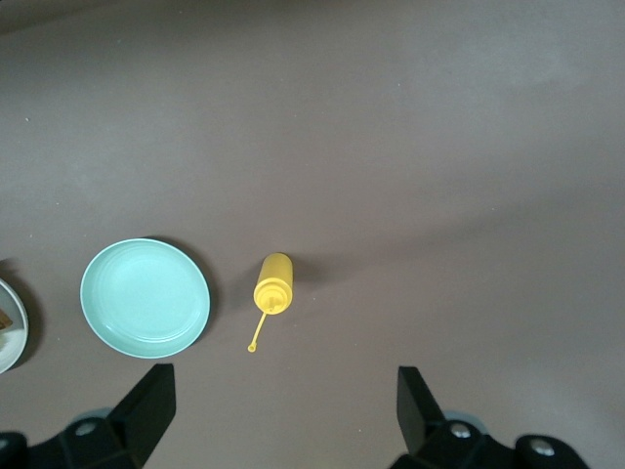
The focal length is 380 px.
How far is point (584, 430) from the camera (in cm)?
69.6
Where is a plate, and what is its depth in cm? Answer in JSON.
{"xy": [144, 292], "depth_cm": 60.2}
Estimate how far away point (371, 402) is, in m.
0.668
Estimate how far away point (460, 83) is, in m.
0.558
